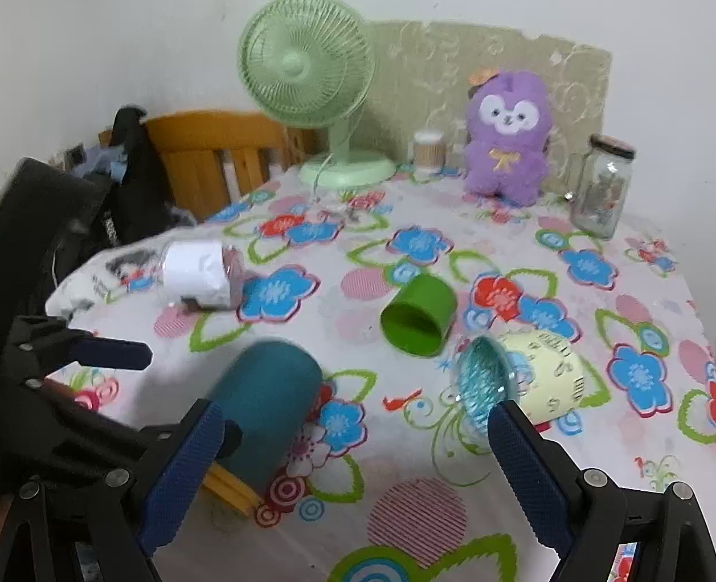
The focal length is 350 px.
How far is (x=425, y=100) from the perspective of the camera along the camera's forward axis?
56.8cm

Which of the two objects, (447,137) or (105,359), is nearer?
(105,359)

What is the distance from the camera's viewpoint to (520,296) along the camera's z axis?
0.327 metres

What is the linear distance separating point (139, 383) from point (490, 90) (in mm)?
600

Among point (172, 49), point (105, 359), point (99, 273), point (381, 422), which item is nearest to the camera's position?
point (105, 359)

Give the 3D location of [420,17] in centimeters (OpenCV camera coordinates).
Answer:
(10.9, -48.0, 47.2)

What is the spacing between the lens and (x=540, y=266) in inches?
14.60

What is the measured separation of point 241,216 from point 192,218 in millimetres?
595

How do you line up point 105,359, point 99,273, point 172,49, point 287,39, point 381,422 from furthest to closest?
point 172,49 > point 99,273 > point 287,39 > point 381,422 > point 105,359

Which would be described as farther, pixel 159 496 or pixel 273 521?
pixel 273 521

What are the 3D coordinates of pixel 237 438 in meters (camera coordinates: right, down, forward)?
(-0.058, 0.071, 0.153)

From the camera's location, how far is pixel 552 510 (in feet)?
0.211

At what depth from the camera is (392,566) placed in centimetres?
15.3

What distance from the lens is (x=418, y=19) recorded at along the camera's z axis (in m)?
0.473

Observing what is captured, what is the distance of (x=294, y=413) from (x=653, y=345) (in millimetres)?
347

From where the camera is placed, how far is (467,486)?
7.47 inches

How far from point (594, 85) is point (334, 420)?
617 mm

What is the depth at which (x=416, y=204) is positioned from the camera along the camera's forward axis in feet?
1.654

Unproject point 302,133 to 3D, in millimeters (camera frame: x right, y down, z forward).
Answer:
(-114, -327, 670)

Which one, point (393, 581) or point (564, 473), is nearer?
point (564, 473)

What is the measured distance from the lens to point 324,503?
0.613 feet

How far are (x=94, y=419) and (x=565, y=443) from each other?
0.279 meters

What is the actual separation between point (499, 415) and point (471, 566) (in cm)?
12.3
